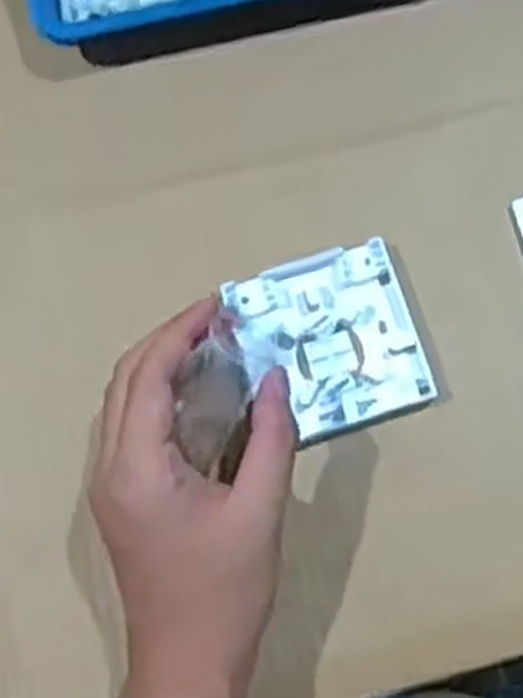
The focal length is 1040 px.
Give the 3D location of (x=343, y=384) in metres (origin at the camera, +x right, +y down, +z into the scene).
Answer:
(0.041, 0.017, 0.521)

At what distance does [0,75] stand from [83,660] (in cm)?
30.7

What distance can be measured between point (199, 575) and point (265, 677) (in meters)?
0.072

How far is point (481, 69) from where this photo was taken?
59.1 centimetres

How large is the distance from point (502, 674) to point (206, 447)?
1.944 ft

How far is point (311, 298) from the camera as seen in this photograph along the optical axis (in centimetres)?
53.1

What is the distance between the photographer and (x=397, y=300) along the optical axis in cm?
52.9

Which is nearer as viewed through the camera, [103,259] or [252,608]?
[252,608]

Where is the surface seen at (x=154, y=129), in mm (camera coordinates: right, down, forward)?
(-61, -126, 596)

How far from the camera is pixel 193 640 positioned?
0.443 metres

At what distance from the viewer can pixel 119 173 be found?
583 millimetres

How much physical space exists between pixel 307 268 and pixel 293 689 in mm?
195

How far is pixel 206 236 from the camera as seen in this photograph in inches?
23.10

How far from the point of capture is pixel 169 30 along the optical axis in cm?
59.0

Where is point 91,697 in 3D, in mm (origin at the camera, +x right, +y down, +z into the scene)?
(-75, 154, 507)

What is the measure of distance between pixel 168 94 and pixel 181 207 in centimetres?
6.9

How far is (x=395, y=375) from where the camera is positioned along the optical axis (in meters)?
0.522

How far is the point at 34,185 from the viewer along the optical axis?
1.865ft

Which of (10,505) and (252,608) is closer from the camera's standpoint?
(252,608)

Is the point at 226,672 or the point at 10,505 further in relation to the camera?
the point at 10,505

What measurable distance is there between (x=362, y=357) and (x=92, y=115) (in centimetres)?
20.7
